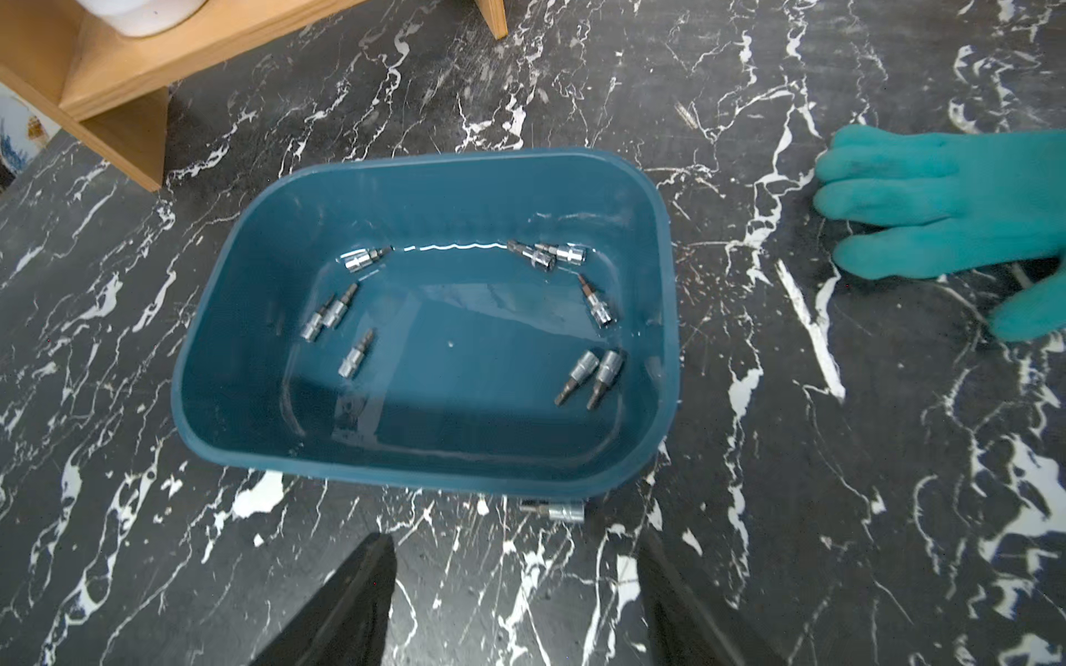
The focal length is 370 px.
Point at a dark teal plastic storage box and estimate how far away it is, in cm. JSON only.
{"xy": [446, 414], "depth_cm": 22.6}
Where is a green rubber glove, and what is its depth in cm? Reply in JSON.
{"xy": [956, 206], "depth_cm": 20.5}
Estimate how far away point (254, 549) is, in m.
0.219
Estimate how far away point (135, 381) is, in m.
0.278
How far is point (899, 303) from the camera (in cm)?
20.9
